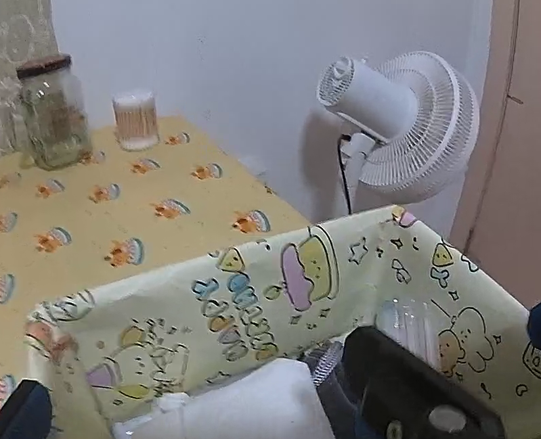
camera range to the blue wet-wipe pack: Not in view.
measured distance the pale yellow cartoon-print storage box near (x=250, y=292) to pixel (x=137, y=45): 52.9 cm.
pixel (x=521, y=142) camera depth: 97.1 cm.
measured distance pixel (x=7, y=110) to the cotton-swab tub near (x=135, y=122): 20.9 cm.
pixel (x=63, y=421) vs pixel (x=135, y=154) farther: Pixel (x=135, y=154).
